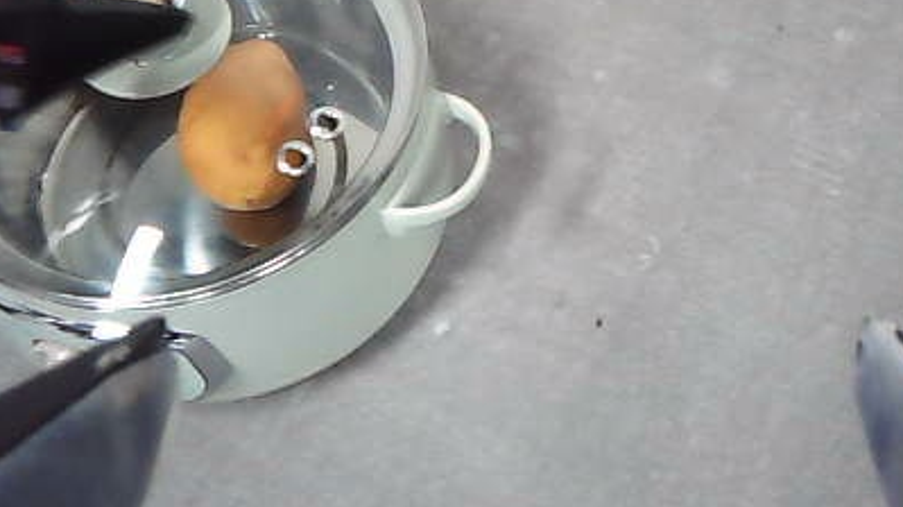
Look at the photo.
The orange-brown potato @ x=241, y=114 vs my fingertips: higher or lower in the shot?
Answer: Higher.
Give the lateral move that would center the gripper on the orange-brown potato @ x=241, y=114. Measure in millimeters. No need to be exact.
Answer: Left: 137 mm.
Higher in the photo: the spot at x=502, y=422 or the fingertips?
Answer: The fingertips.
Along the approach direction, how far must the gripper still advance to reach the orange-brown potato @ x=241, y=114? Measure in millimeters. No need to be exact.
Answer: 363 mm.
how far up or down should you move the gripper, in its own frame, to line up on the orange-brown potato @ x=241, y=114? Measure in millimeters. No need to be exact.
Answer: Down: 96 mm.
